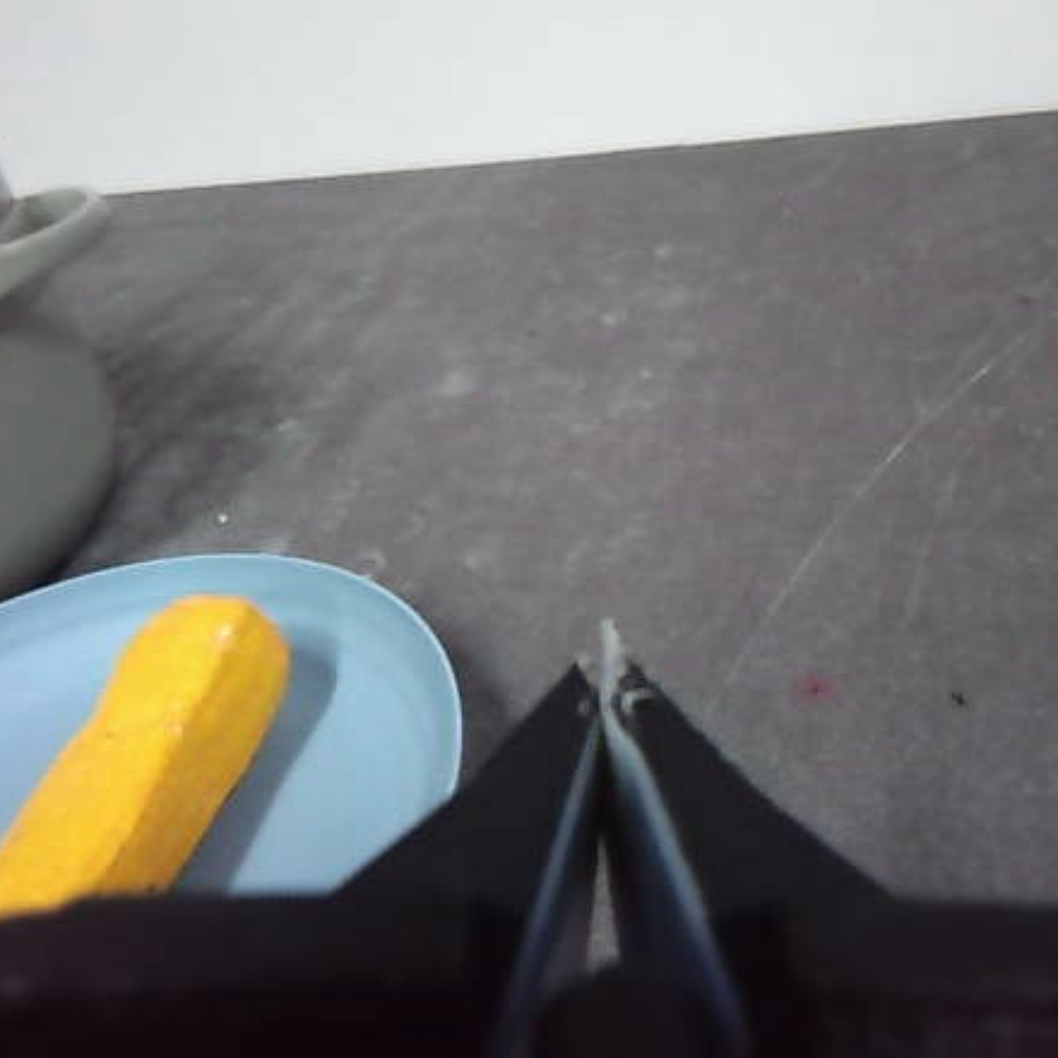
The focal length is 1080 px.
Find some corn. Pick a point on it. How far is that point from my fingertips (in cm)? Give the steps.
Where the fingertips would meet: pixel (604, 686), depth: about 13.4 cm
Corn: pixel (133, 777), depth: about 24.9 cm
Forward = object depth - fingertip depth = 24.9 - 13.4 = 11.5 cm
Right of the fingertips: about -10.8 cm
Down from the fingertips: about 4.3 cm
Straight-line distance = sqrt(forward^2 + right^2 + down^2) = sqrt(11.5^2 + (-10.8)^2 + 4.3^2) = 16.4 cm
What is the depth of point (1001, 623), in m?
0.307
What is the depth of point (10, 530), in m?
0.346
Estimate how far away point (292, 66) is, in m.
0.755
